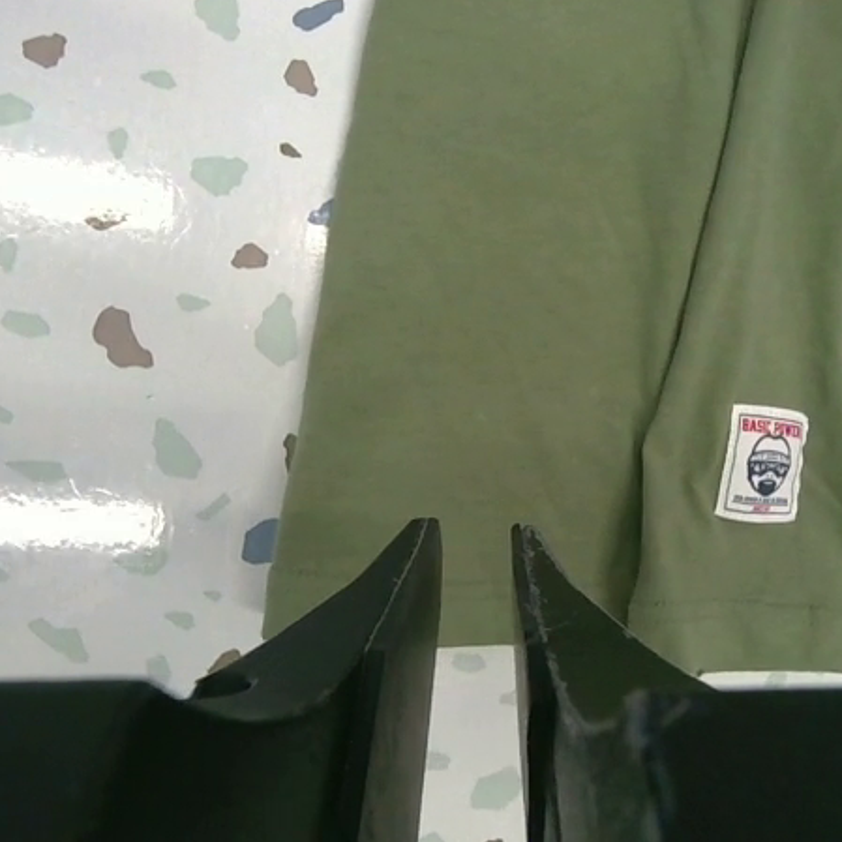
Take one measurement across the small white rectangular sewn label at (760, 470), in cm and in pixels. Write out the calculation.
True size ≈ 4.2 cm
Edges: (754, 523), (769, 407)
Size in the image = sqrt((769 - 754)^2 + (523 - 407)^2) = 117 px
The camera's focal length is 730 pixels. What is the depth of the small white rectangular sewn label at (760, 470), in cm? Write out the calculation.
Depth = focal length * true size / size in the image = 730 * 4.2 / 117 = 26.2 cm
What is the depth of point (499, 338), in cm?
24.1
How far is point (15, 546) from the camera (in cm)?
20.4
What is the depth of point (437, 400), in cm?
23.6
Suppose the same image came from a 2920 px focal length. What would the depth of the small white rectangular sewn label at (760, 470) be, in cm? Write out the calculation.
Depth = focal length * true size / size in the image = 2920 * 4.2 / 117 = 104.8 cm
